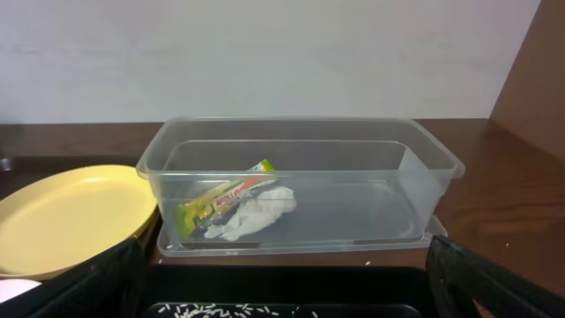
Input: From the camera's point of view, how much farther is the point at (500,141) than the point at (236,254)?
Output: 26.1 centimeters
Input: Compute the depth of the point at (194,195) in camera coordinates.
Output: 27.4 centimeters
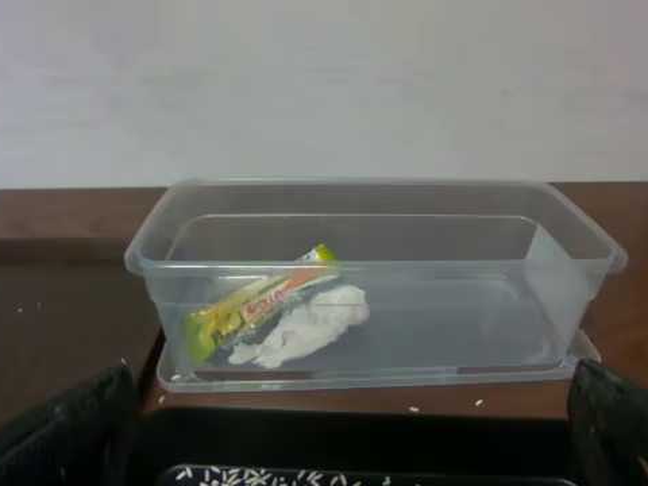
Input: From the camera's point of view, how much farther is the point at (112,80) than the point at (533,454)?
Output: 29.3 centimeters
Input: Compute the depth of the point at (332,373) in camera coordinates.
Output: 31.6 centimeters
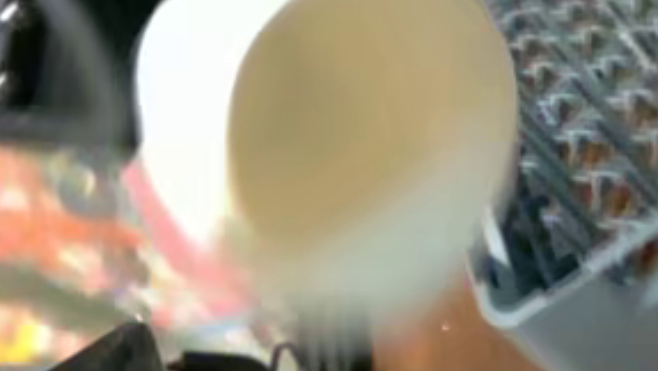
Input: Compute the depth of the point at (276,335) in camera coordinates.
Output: 64.8 centimeters
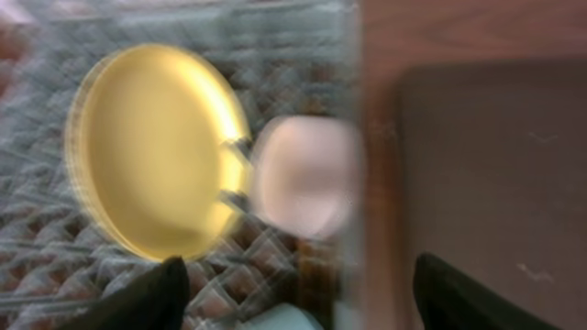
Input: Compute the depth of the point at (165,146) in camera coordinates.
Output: 29.0 centimeters
